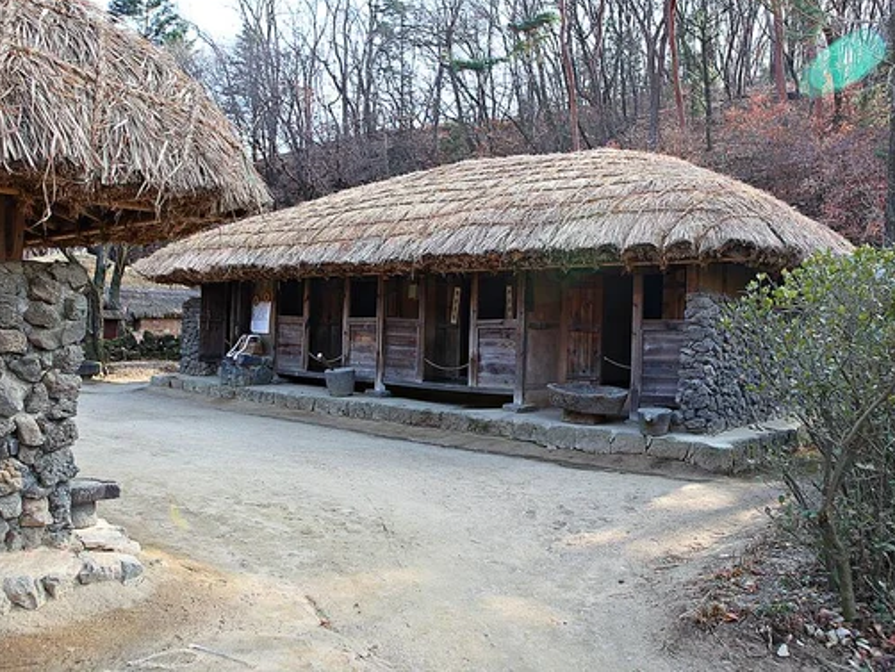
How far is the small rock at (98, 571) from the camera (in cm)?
358.8
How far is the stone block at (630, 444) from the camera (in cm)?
791.0
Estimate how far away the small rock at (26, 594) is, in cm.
326.8
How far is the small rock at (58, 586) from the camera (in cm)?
339.0
